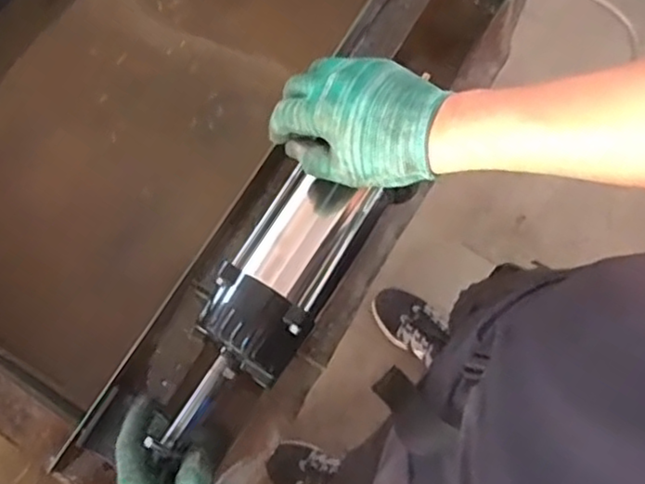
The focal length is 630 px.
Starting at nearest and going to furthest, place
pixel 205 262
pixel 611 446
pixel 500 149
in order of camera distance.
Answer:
pixel 611 446 → pixel 500 149 → pixel 205 262

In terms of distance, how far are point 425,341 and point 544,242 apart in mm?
380

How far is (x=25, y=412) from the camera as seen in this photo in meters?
0.578

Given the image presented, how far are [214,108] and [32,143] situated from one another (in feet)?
0.904

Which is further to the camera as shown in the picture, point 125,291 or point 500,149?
point 125,291

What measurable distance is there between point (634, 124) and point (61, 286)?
0.808 metres

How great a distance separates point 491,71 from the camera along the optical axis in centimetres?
71.9

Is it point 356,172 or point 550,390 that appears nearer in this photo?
point 550,390

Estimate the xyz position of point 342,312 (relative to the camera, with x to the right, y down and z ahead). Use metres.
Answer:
(0.018, 0.068, 0.639)

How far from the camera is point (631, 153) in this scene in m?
0.415

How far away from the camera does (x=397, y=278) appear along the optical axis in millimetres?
1491

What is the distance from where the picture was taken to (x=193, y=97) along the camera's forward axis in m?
0.881

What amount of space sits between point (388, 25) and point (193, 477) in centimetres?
52.0

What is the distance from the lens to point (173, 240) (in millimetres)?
760

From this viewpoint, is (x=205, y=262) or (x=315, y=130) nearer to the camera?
(x=315, y=130)

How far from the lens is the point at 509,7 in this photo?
2.438 ft

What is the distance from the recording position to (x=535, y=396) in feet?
1.133

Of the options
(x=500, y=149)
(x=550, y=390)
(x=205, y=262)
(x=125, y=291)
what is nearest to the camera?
(x=550, y=390)

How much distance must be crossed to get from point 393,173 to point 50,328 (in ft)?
2.188

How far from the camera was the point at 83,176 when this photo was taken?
0.940 meters

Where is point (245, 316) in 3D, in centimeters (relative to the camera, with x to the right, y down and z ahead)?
(-6.6, 6.1, 53.2)

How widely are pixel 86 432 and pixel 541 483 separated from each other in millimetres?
399

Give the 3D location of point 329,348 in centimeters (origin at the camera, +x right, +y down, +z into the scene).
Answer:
(0.5, 10.1, 62.5)
